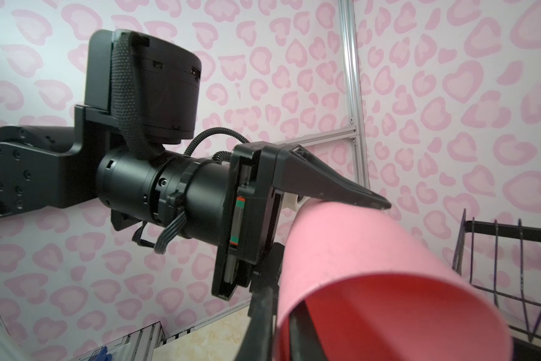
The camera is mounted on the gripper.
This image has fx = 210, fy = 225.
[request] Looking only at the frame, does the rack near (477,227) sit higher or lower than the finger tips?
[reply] higher
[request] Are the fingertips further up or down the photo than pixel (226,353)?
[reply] up
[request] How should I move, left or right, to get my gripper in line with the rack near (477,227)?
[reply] right
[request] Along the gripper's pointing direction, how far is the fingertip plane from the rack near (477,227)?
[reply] 7.3 in
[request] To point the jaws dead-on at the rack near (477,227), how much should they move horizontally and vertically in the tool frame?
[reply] 11.6 in to the right / 4.3 in down
